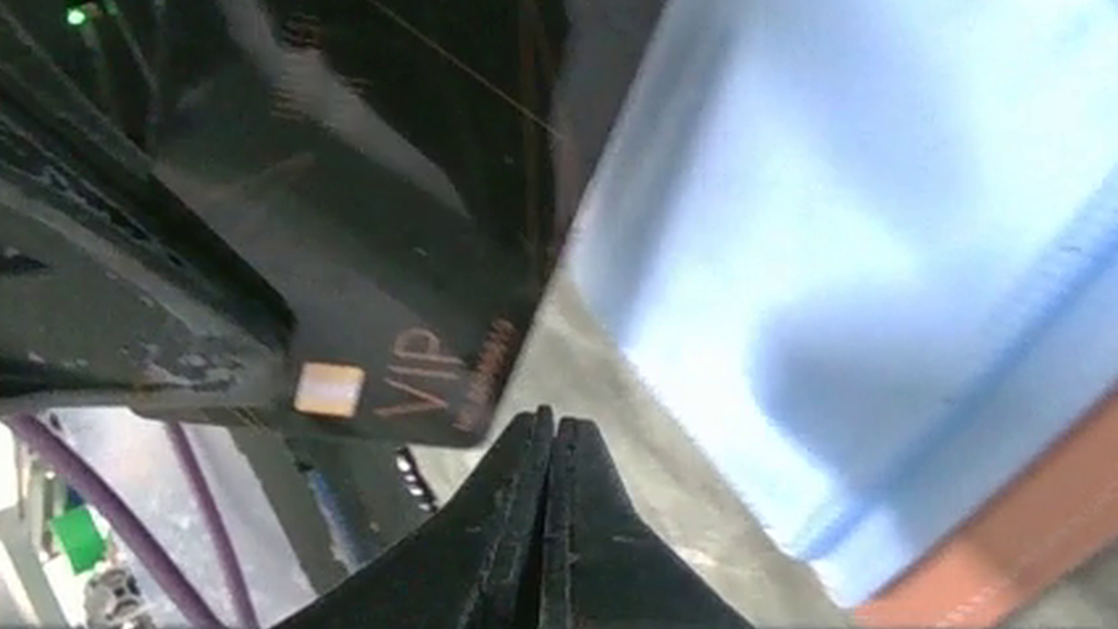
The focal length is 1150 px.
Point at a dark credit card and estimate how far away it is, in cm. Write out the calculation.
Location: (369, 182)
Endpoints: (157, 131), (566, 227)
Apparent size = √((566 − 157)² + (227 − 131)²) = 420 px
Real size ≈ 5.2 cm
Distance from the camera = focal length × real size / apparent size = 1150 × 5.2 / 420 = 14.2 cm
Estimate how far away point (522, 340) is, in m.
0.166
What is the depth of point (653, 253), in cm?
16.6
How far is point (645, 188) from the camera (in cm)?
16.3
